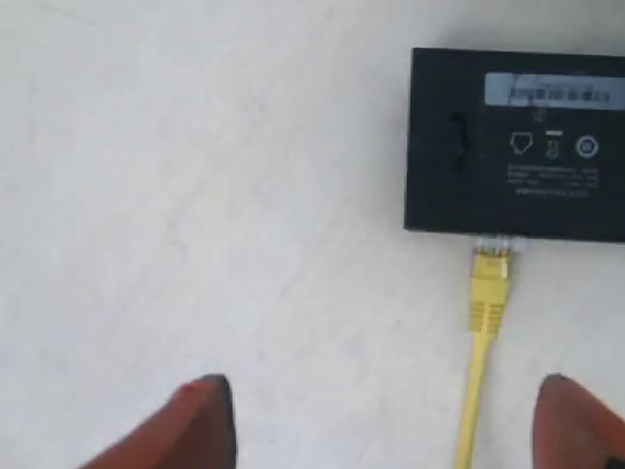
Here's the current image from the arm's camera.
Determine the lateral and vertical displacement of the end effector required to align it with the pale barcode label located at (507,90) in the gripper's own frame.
Right by 1.3 in and up by 2.3 in.
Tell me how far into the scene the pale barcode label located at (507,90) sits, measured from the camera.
Approximately 6.3 in.
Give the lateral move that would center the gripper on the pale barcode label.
Right by 1.3 in.
